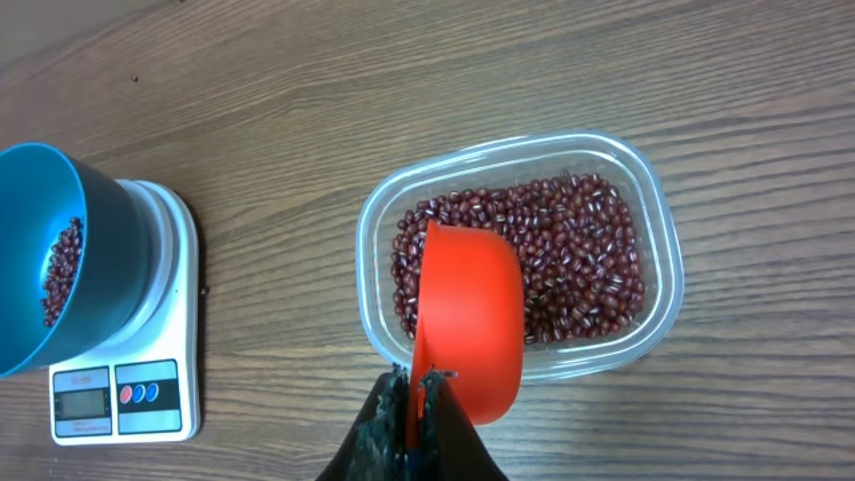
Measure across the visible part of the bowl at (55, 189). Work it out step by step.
Actual size ≈ 13.4 cm
Edges: (74, 161), (74, 356)
Size in pixels = 356 - 161 = 195 px
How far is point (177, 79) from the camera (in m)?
0.432
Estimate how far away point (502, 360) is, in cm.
11.7
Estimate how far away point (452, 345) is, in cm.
11.4
